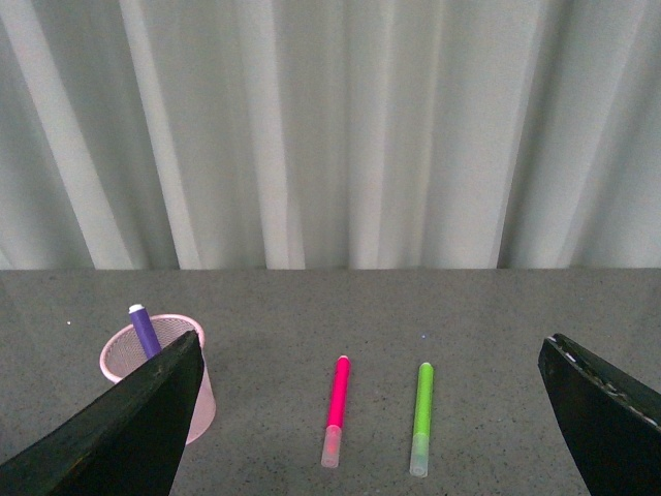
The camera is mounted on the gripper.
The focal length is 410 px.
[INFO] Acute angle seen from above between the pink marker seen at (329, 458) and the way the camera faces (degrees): 8
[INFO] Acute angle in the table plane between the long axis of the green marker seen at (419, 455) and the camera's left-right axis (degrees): 76
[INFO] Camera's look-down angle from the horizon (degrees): 29
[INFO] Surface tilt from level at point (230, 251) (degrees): 88
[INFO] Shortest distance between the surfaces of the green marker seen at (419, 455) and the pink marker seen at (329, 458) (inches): 2.5
